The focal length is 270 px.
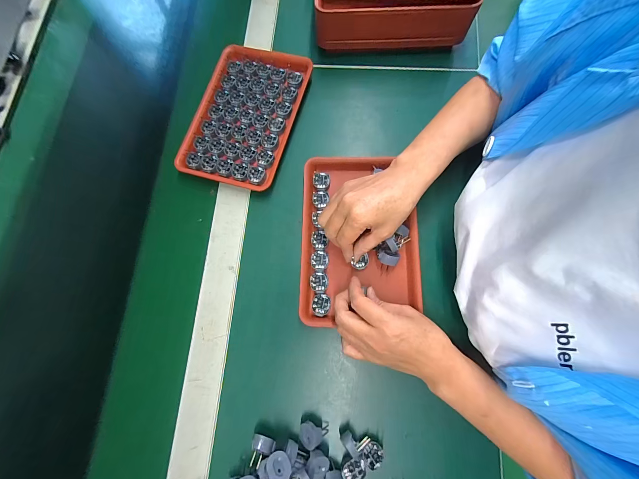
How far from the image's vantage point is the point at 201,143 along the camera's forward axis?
0.42 metres

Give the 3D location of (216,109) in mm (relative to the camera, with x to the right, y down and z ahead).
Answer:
(-166, -210, 435)

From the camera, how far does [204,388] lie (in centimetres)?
35.1

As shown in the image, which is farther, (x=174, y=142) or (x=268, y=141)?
(x=174, y=142)

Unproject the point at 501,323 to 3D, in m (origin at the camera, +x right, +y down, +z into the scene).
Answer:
(0.169, 0.078, 0.249)

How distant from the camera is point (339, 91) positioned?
44.5 cm

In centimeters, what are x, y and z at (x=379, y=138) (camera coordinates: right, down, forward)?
(9.5, -16.0, 42.6)

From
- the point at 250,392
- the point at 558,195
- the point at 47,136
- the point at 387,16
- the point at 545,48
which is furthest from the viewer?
the point at 47,136

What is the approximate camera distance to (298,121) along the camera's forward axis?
1.403 ft

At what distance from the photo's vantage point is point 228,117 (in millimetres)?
432

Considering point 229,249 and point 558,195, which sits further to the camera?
point 229,249

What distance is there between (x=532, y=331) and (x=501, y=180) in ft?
0.44

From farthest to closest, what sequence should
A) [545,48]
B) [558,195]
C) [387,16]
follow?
[387,16] > [545,48] > [558,195]

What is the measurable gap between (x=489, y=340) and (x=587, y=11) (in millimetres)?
271

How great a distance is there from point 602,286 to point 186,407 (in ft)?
1.44

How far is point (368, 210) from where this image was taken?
293 mm

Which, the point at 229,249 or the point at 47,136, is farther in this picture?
the point at 47,136

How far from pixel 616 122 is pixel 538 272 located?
0.11 metres

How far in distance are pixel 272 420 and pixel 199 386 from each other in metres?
0.10

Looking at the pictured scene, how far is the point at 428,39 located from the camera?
42.2cm

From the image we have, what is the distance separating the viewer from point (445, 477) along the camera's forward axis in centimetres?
32.2

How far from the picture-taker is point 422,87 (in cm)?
43.8

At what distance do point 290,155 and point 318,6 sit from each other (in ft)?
0.71
